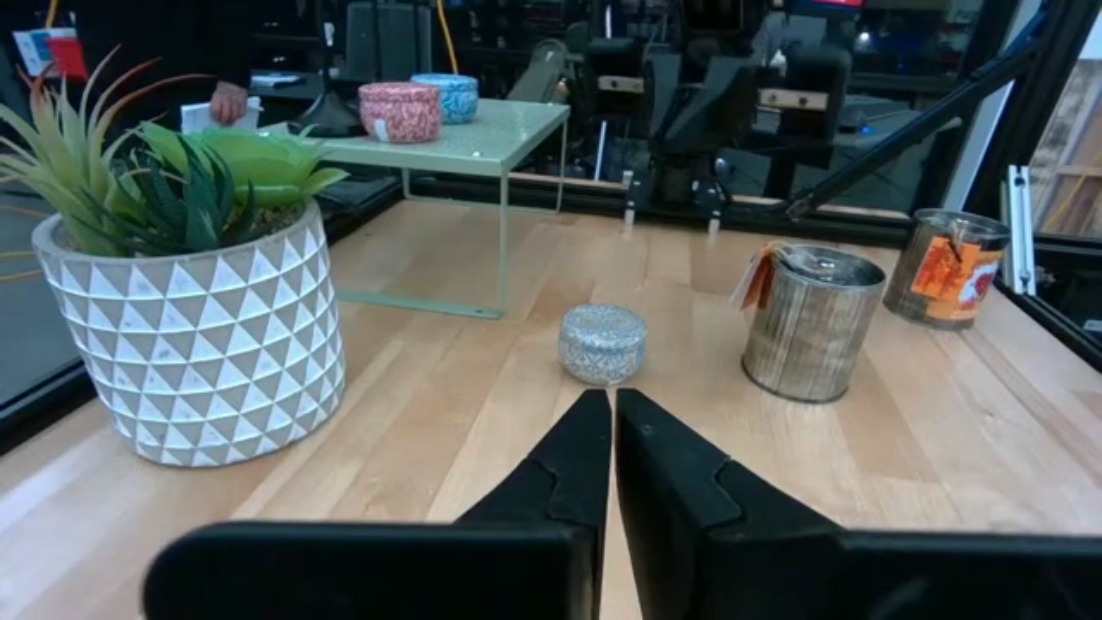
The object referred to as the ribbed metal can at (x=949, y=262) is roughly 103 mm long.
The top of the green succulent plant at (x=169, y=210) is 157 mm above the work surface.
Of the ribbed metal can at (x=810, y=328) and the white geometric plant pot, the white geometric plant pot is taller.
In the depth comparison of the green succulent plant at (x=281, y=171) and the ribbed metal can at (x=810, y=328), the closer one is the green succulent plant.
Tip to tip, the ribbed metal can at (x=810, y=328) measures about 107 mm.
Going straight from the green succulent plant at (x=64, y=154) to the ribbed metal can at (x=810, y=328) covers 404 mm.
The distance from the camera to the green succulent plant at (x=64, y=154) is 239 mm.
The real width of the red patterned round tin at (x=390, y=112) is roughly 43 mm.
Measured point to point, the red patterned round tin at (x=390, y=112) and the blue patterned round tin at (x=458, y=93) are 117 mm apart.
